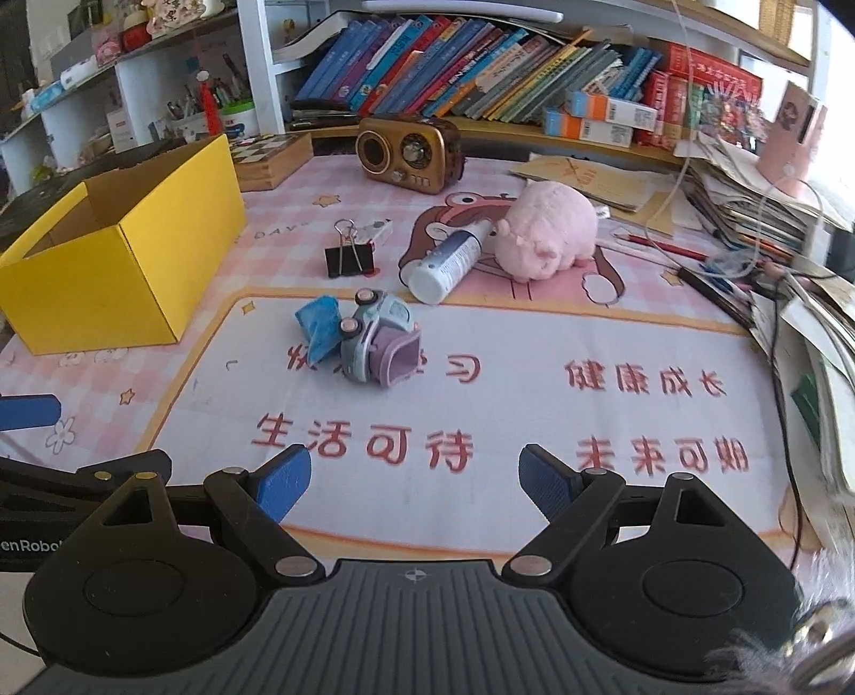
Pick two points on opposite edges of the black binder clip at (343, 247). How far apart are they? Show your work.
True size ≈ 4.1 cm
Opposite edges: (324, 250), (371, 244)
Apparent size = √((371 − 324)² + (250 − 244)²) = 47 px
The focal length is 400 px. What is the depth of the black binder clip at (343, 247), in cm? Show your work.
Distance from the camera = focal length × true size / apparent size = 400 × 4.1 / 47 = 34.9 cm
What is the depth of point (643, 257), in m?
0.356
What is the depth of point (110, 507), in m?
0.062
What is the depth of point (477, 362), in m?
0.271
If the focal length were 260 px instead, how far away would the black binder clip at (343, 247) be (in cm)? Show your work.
Distance from the camera = focal length × true size / apparent size = 260 × 4.1 / 47 = 22.7 cm
